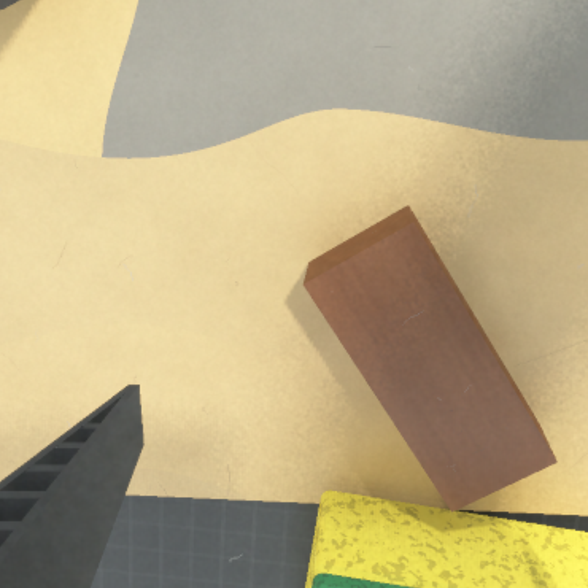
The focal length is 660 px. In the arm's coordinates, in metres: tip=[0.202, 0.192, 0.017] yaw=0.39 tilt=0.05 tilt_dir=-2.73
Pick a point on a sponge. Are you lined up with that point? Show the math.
Sponge: at (463, 585)
Spot straight below the gripper: (377, 358)
Offset right in the picture: about 0.023 m
Offset up in the picture: about -0.059 m
Picture right, in the arm's axes = (cos(yaw), sin(yaw)) = (cos(0.39), sin(0.39)) = (0.925, 0.380)
Picture up, in the arm's axes = (-sin(yaw), cos(yaw)) = (-0.380, 0.925)
Move = offset right * picture right + offset up * picture up = 0.023 * (0.925, 0.380) + (-0.059) * (-0.380, 0.925) = (0.044, -0.046) m
Target = tip + move = (0.202, 0.192) + (0.044, -0.046) = (0.246, 0.146) m
Distance to move = sqrt(0.044^2 + (-0.046)^2) = 0.064 m
Lined up (within 0.02 m)? 0.064 >= 0.02, so no
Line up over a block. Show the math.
Block: at (428, 359)
Spot straight below the gripper: (377, 358)
Offset right in the picture: about 0.013 m
Offset up in the picture: about 0.000 m
Picture right, in the arm's axes = (cos(yaw), sin(yaw)) = (cos(0.39), sin(0.39)) = (0.925, 0.380)
Picture up, in the arm's axes = (-sin(yaw), cos(yaw)) = (-0.380, 0.925)
Move = offset right * picture right + offset up * picture up = 0.013 * (0.925, 0.380) + 0.000 * (-0.380, 0.925) = (0.012, 0.005) m
Target = tip + move = (0.202, 0.192) + (0.012, 0.005) = (0.214, 0.197) m
Distance to move = sqrt(0.012^2 + 0.005^2) = 0.013 m
Lined up before moving (within 0.02 m)? 0.013 < 0.02, so yes
